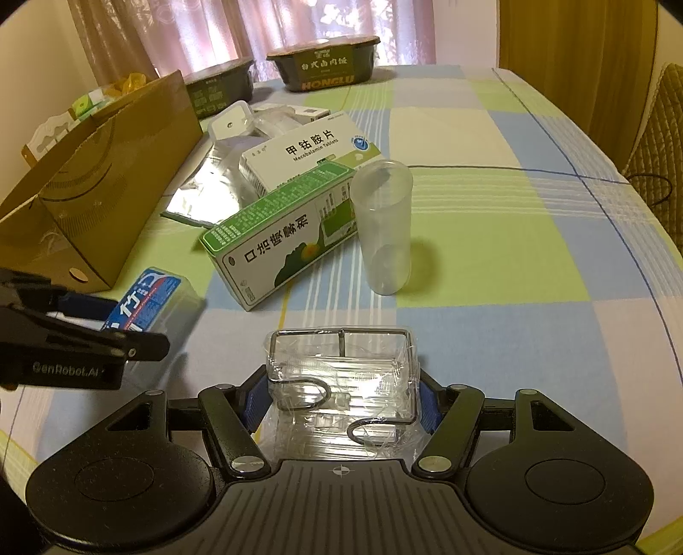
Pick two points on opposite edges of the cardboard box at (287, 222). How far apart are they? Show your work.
Physical span ~ 6.0 cm
Edges: (269, 193), (312, 262)
Apparent span = sqrt((312 - 269)**2 + (262 - 193)**2) = 81 px
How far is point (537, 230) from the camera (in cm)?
22.8
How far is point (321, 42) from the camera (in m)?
0.449
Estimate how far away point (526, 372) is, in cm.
16.2
